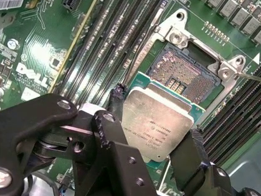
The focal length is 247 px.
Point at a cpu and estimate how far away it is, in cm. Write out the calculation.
Position in the image: (155, 115)
Edges: (123, 103), (182, 138)
Span in pixels = √((182 - 123)² + (138 - 103)²) = 69 px
Real span ≈ 4.0 cm
Depth = focal length × real span / span in pixels = 247 × 4.0 / 69 = 14.3 cm
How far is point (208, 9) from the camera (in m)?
0.17
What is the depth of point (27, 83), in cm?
19.8
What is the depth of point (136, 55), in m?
0.17
